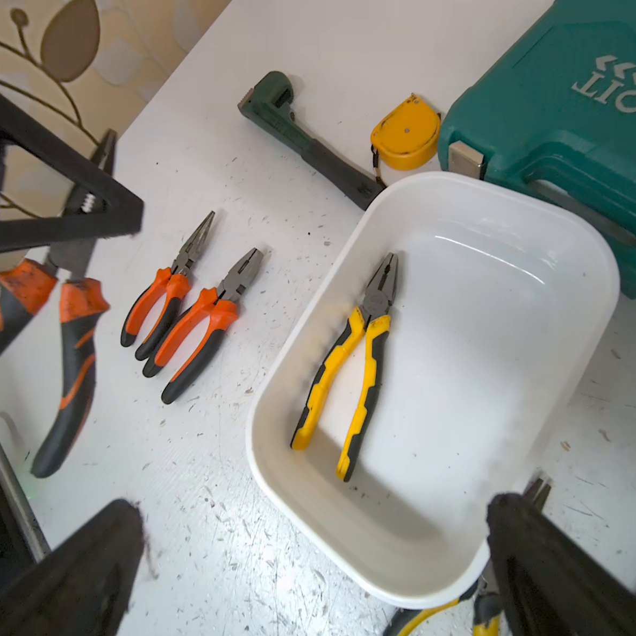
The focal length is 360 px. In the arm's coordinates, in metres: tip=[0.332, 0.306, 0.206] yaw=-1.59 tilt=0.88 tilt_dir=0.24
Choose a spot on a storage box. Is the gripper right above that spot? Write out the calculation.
Storage box: pixel (587, 290)
Where the gripper would land: (387, 489)
Offset right in the picture ≈ 0.138 m
Offset up in the picture ≈ 0.111 m
Picture right, in the arm's axes = (cos(yaw), sin(yaw)) = (cos(-1.59), sin(-1.59)) = (-0.019, -1.000)
Picture up, in the arm's axes = (-sin(yaw), cos(yaw)) = (1.000, -0.019)
Move = offset right × picture right + offset up × picture up = 0.138 × (-0.019, -1.000) + 0.111 × (1.000, -0.019) = (0.108, -0.140) m
Goal = tip + move = (0.332, 0.306) + (0.108, -0.140) = (0.440, 0.166) m
Distance to move = √(0.108² + (-0.140)²) = 0.177 m
Lined up (within 0.02 m)? 0.177 ≥ 0.02, so no
